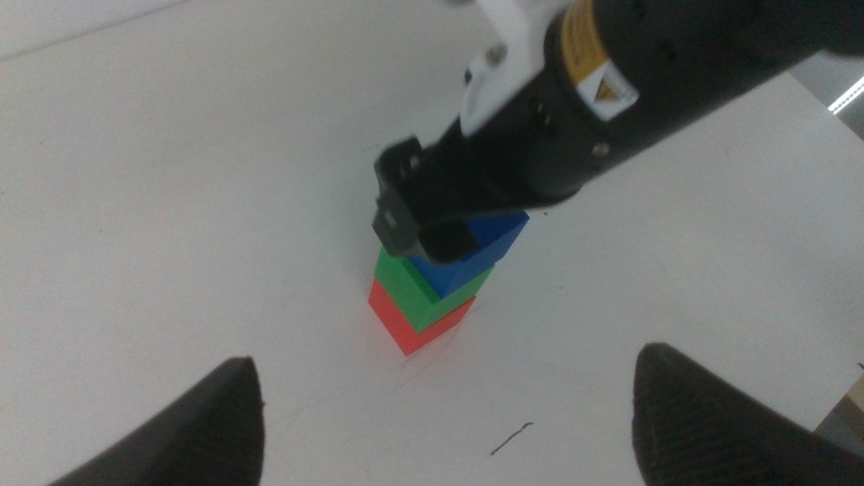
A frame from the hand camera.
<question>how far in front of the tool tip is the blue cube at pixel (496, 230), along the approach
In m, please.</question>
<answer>About 0.196 meters, forward only.</answer>
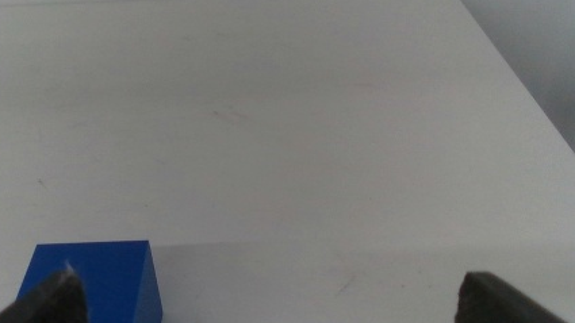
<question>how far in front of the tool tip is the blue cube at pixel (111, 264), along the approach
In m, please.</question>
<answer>About 0.135 meters, forward only.</answer>
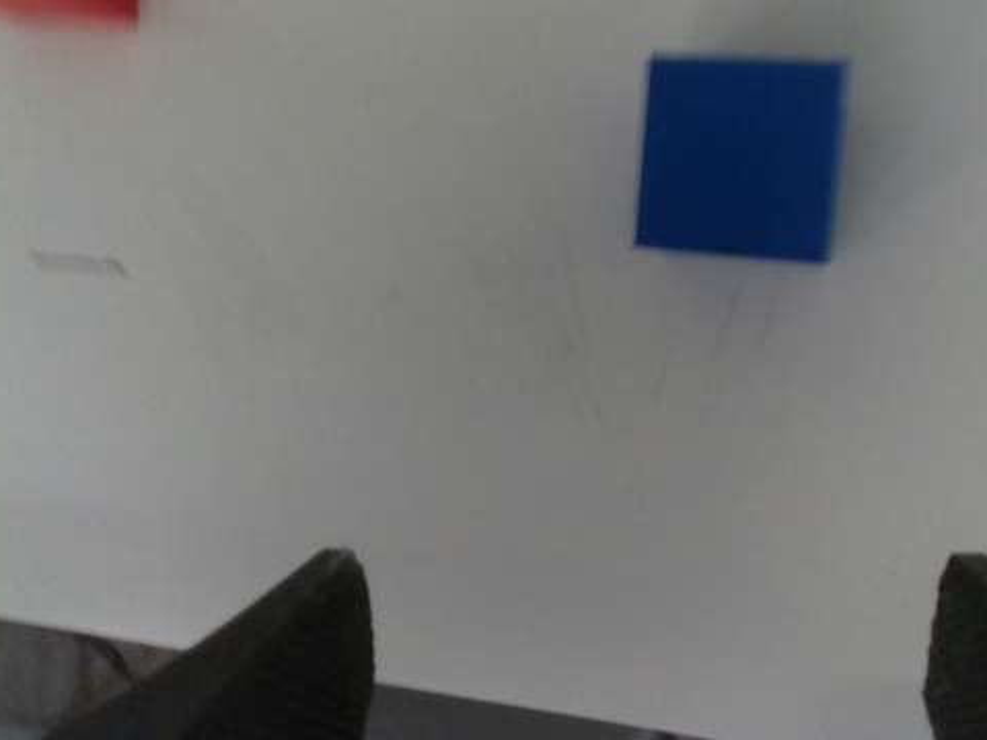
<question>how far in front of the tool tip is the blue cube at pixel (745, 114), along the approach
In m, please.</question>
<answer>About 0.150 meters, forward only.</answer>
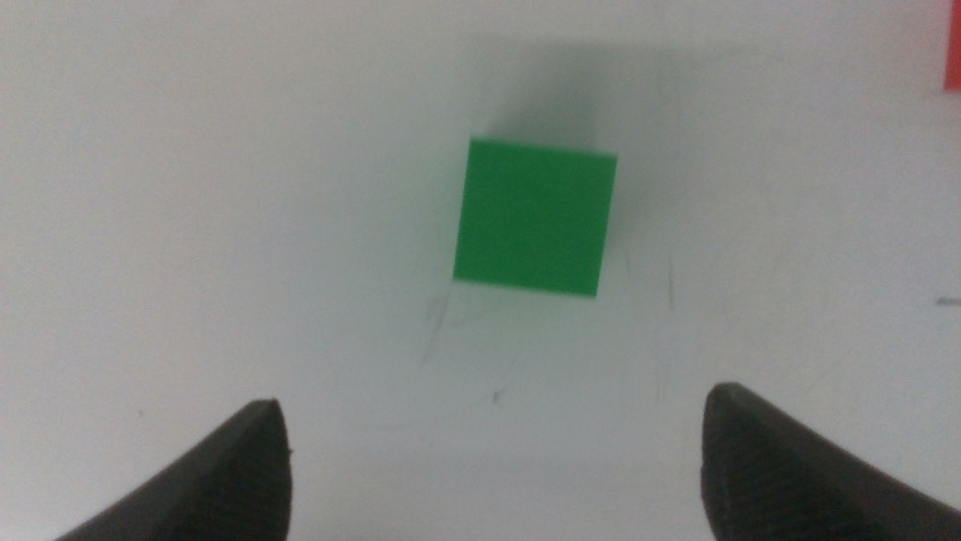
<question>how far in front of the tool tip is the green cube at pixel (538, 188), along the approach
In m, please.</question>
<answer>About 0.124 meters, forward only.</answer>
